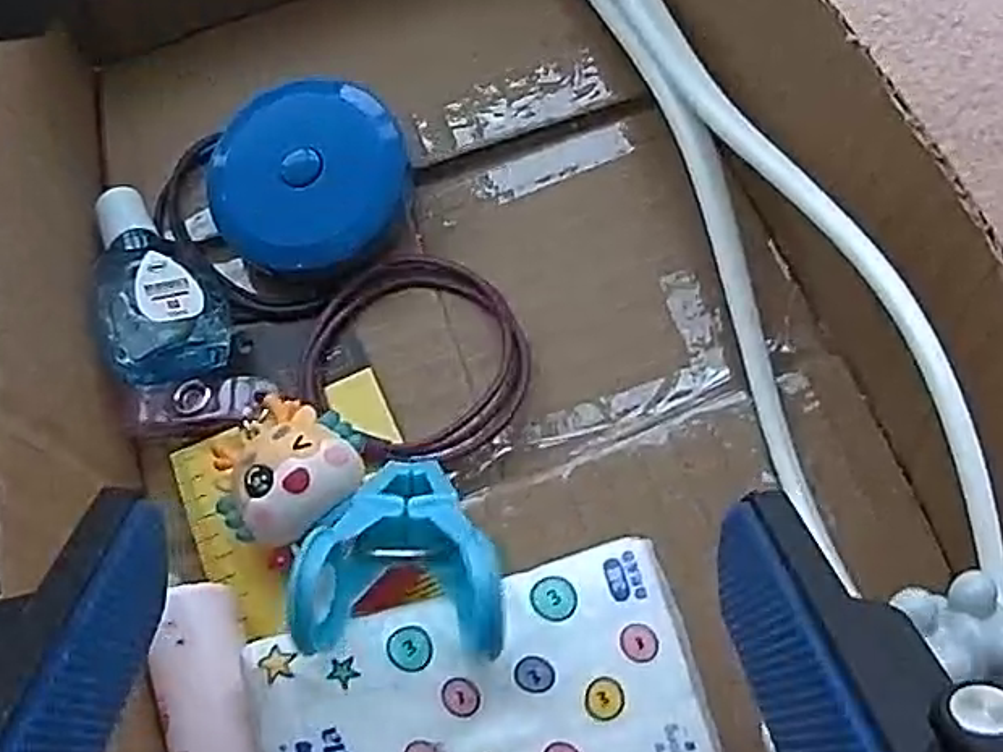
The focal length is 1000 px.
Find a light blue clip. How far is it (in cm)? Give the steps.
Location: (395, 557)
Edges: (296, 554), (500, 560)
Span in pixels = sqrt((500 - 296)^2 + (560 - 554)^2) = 204 px
Real span: about 3.3 cm
Distance from the camera = focal length * real span / span in pixels = 1000 * 3.3 / 204 = 16.2 cm
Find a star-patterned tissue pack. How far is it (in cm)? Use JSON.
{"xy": [516, 743], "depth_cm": 14.3}
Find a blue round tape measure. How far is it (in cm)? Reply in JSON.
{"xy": [309, 177], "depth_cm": 22.0}
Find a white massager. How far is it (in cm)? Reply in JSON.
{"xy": [732, 254], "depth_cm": 19.8}
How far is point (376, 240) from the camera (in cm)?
21.9
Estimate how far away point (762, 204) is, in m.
0.208
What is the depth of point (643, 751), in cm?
13.9
